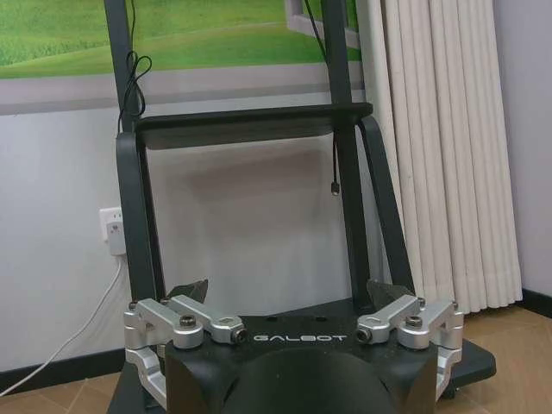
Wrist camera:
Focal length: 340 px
The distance from the camera to the spot at pixel x=119, y=276 comes out to 88.7 centimetres.
In the real scene, the spot at pixel x=119, y=276 and the spot at pixel x=333, y=221 are separated by 61.4 centimetres, point to point.
Between the spot at pixel x=320, y=18 and the spot at pixel x=197, y=161, the distance is 53.7 centimetres.
The spot at pixel x=197, y=161 sits 91.3 centimetres from the camera.
